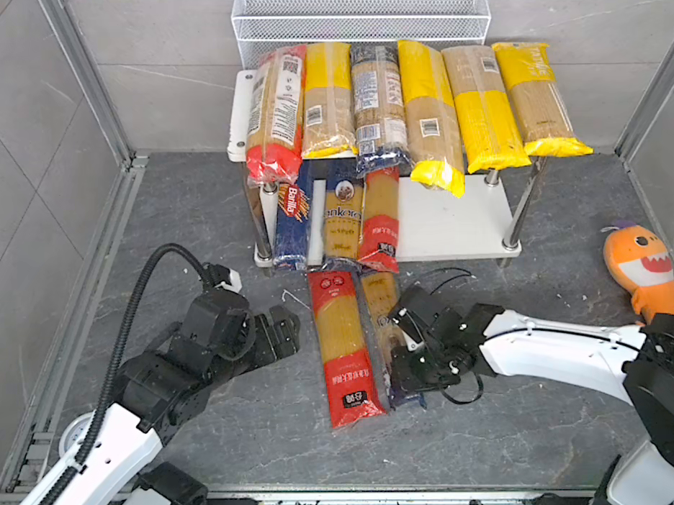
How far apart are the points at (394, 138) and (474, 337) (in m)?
0.281
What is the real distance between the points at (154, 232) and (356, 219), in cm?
43.0
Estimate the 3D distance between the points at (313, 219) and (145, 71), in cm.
47.6
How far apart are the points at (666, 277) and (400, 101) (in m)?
0.601
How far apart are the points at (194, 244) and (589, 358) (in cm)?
78.7
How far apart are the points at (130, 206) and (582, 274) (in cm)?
95.3
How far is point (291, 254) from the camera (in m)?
0.922
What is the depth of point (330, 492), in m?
0.794
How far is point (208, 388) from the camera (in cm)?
56.2
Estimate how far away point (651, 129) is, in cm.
119.2
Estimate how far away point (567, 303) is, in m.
0.987
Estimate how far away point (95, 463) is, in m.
0.469
